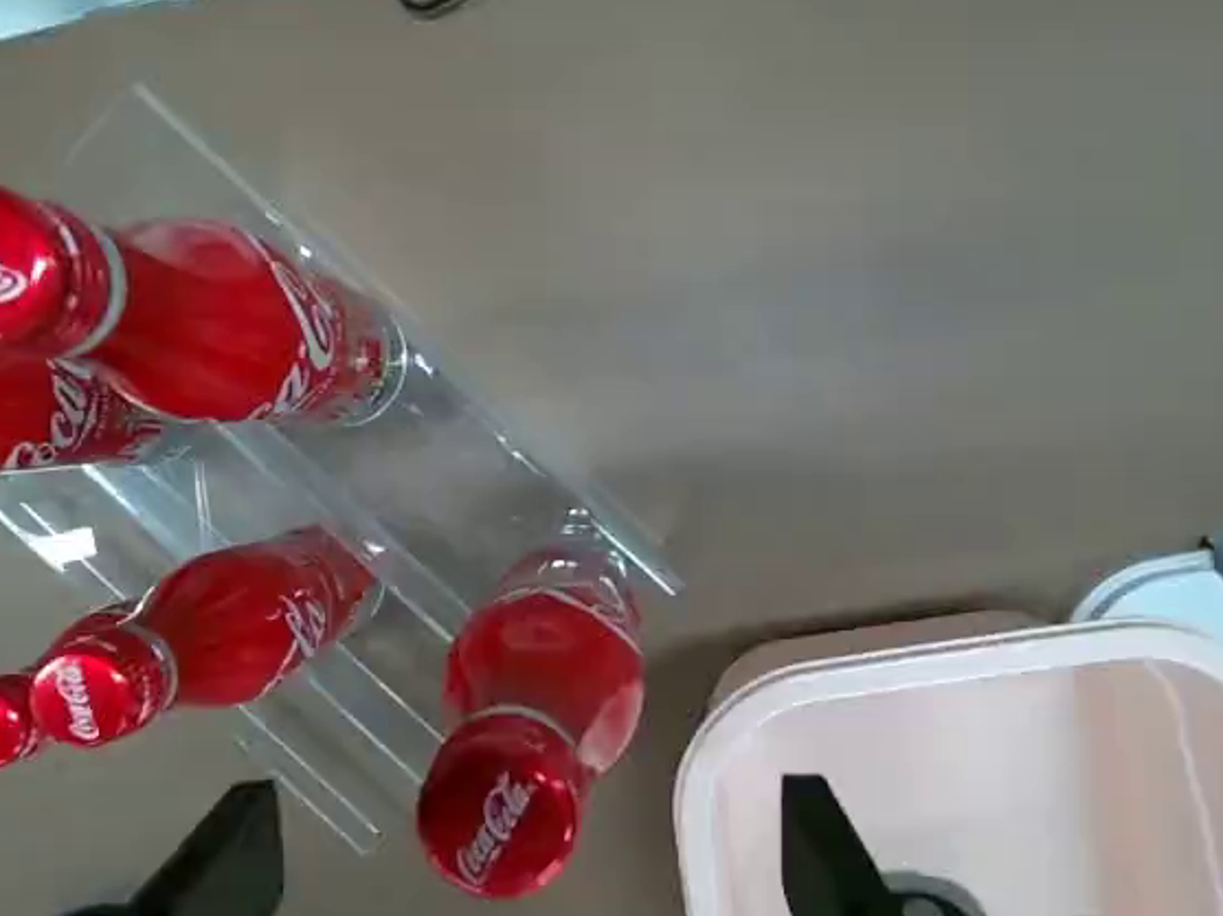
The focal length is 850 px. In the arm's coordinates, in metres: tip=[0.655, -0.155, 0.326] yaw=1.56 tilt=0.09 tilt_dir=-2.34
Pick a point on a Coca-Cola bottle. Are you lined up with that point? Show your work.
Coca-Cola bottle: pixel (532, 723)
Spot straight below the gripper: (538, 782)
Gap right in the picture ≈ -0.001 m
Gap up in the picture ≈ 0.011 m
Picture right, in the arm's axes = (cos(yaw), sin(yaw)) = (cos(1.56), sin(1.56)) = (0.011, 1.000)
Picture up, in the arm's axes = (-sin(yaw), cos(yaw)) = (-1.000, 0.011)
Move = gap right * picture right + gap up * picture up = -0.001 * (0.011, 1.000) + 0.011 * (-1.000, 0.011) = (-0.011, -0.001) m
Goal = tip + move = (0.655, -0.155) + (-0.011, -0.001) = (0.644, -0.156) m
Length of the move = sqrt((-0.011)^2 + (-0.001)^2) = 0.011 m
Lined up (within 0.02 m)? 0.011 < 0.02, so yes
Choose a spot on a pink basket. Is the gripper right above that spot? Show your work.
Pink basket: pixel (978, 835)
Spot straight below the gripper: (538, 782)
Gap right in the picture ≈ 0.203 m
Gap up in the picture ≈ -0.156 m
Picture right, in the arm's axes = (cos(yaw), sin(yaw)) = (cos(1.56), sin(1.56)) = (0.011, 1.000)
Picture up, in the arm's axes = (-sin(yaw), cos(yaw)) = (-1.000, 0.011)
Move = gap right * picture right + gap up * picture up = 0.203 * (0.011, 1.000) + (-0.156) * (-1.000, 0.011) = (0.158, 0.201) m
Goal = tip + move = (0.655, -0.155) + (0.158, 0.201) = (0.813, 0.046) m
Length of the move = sqrt(0.158^2 + 0.201^2) = 0.256 m
Lined up (within 0.02 m)? 0.256 >= 0.02, so no
